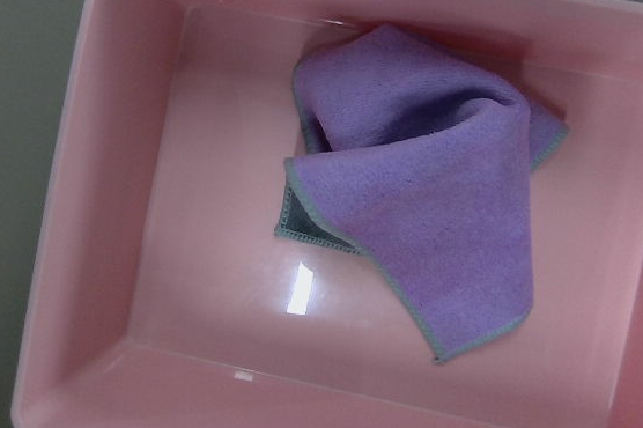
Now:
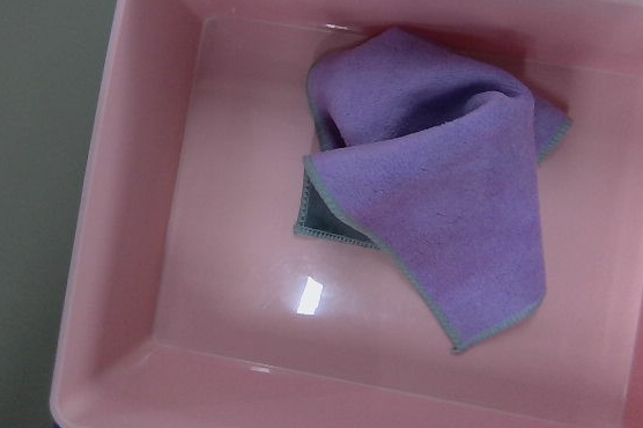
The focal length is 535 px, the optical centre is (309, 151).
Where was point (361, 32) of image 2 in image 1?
[353, 28]
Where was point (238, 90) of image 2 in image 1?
[221, 84]
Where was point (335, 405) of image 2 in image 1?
[312, 414]
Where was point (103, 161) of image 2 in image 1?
[71, 162]
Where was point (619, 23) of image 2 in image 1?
[623, 32]
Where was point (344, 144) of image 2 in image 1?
[328, 146]
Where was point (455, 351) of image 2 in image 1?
[436, 361]
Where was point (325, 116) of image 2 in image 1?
[310, 115]
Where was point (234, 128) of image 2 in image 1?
[216, 124]
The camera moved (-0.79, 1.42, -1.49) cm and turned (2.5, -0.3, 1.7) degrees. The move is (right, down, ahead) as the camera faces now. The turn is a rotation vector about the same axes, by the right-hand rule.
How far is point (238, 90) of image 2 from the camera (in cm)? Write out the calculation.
In image 1: (221, 84)
Lens distortion: small
With the camera's turn undone = (221, 84) rotated by (-2.5, 0.3, -1.7) degrees = (223, 110)
Disparity in y = 110 − 90 = 20 px
Pixels from centre = 110 − 151 = -41 px
Depth = (focal length × move down − pixels from centre × move ahead) / disparity = (535 × 1.42 − (-41) × (-1.49)) / 20 = (759.7 − 61.09) / 20 = 698.61 / 20 = 34.9 cm
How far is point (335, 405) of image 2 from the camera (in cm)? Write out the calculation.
In image 1: (312, 414)
Lens distortion: small
With the camera's turn undone = (312, 414) rotated by (-2.5, 0.3, -1.7) degrees = (323, 443)
Disparity in y = 443 − 405 = 38 px
Pixels from centre = 443 − 151 = 292 px
Depth = (focal length × move down − pixels from centre × move ahead) / disparity = (535 × 1.42 − 292 × (-1.49)) / 38 = (759.7 − (-435.08)) / 38 = 1194.78 / 38 = 31.4 cm
